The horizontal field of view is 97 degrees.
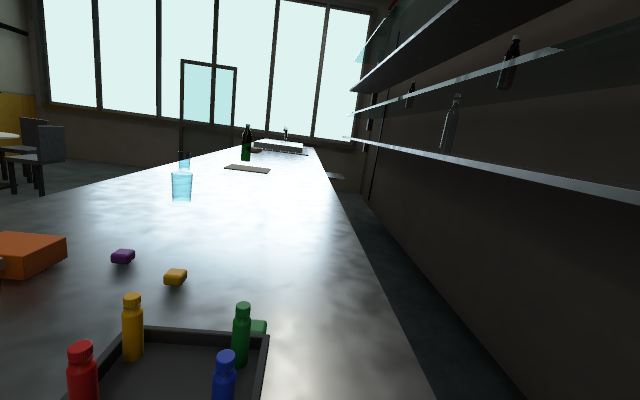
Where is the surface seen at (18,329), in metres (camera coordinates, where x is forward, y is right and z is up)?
(0.383, -0.409, -0.175)

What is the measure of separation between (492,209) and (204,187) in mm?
1661

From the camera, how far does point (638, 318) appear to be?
38.25 inches

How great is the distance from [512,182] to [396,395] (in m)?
1.640

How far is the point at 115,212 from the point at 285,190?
739mm

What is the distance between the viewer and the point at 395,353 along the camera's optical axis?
0.434m

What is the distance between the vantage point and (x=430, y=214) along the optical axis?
2.540 meters

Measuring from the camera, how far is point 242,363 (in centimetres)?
35.5

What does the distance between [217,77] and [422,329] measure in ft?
21.441

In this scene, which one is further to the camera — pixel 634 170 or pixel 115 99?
pixel 115 99

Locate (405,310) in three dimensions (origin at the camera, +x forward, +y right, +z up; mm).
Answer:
(2468, 746, -964)

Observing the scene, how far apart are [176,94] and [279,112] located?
7.809 ft

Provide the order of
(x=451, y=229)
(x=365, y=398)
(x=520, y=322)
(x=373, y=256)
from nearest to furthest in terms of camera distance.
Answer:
(x=365, y=398) → (x=520, y=322) → (x=451, y=229) → (x=373, y=256)

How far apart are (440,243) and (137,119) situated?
7.042 meters

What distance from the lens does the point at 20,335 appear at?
1.229 feet

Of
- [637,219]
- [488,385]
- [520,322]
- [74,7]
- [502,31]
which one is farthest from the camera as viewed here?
[74,7]

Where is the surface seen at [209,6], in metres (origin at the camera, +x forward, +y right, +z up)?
(6.135, -2.396, 4.196)

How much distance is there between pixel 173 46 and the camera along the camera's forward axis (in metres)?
6.285

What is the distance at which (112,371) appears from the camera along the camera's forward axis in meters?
0.331

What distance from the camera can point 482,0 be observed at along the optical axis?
132.9 centimetres

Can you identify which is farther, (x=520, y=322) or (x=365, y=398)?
(x=520, y=322)

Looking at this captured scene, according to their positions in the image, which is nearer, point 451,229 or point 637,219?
point 637,219

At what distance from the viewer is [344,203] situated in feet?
19.649
